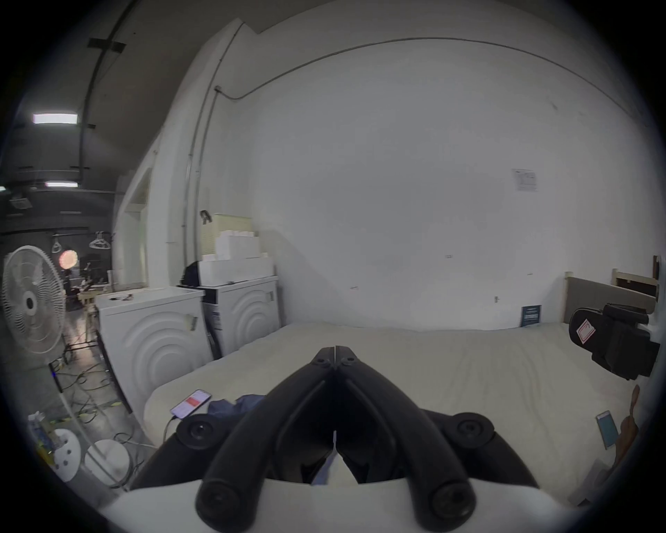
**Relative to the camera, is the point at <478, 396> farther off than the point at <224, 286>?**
No.

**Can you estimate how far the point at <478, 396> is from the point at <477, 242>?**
0.934 metres.

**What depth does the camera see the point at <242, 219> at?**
1.451 metres.

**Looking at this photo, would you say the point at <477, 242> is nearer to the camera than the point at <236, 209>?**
Yes.

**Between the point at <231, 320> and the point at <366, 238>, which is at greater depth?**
The point at <366, 238>.

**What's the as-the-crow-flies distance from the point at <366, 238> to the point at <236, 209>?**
1.367 metres.

